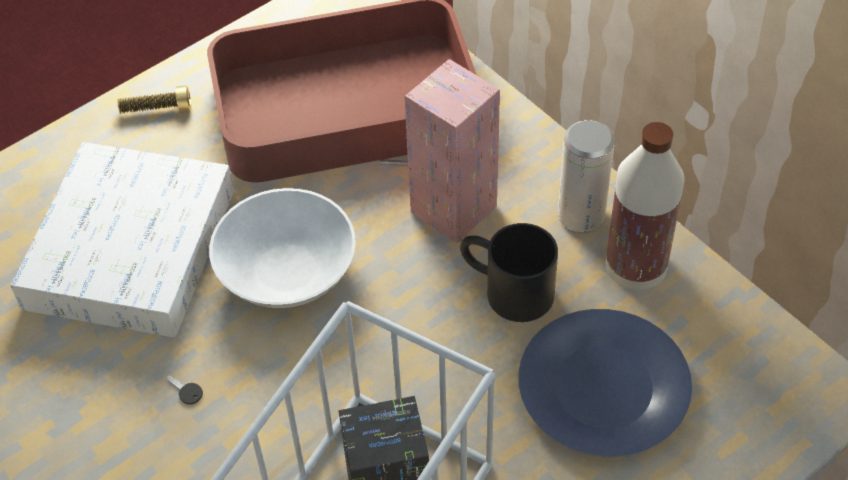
Under 8.9 feet from the camera, the bottle at (645, 211)?
Yes
Quick one: depth of the box at (124, 239)? Give it in feet. Just the number.
4.9
Give me the difference in range between the point at (683, 202) and the plate at (605, 382), the first being farther. Give it in feet. Just the number.
1.4
